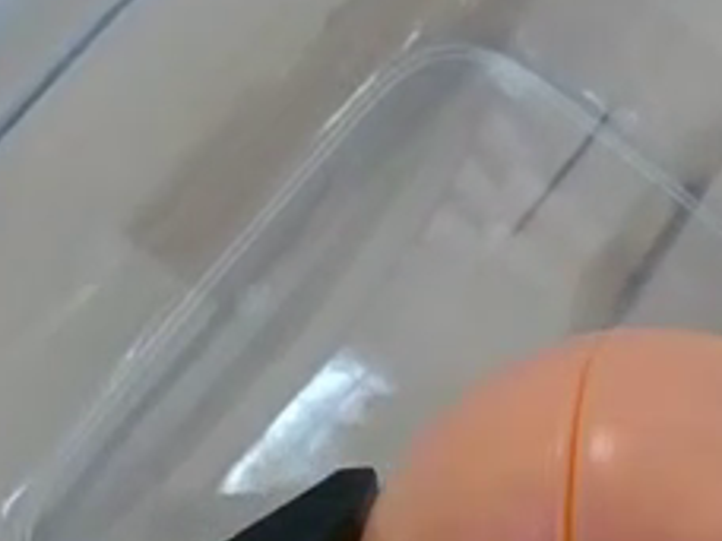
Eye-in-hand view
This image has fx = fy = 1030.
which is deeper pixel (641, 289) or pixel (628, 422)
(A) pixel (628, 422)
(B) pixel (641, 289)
(B)
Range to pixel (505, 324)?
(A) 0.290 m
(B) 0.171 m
(B)
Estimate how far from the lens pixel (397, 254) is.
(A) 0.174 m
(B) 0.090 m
(A)
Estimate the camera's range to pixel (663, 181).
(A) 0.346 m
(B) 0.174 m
(B)
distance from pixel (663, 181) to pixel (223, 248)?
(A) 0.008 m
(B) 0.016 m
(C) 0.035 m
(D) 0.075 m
(D)
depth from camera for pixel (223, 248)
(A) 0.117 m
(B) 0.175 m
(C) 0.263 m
(B)
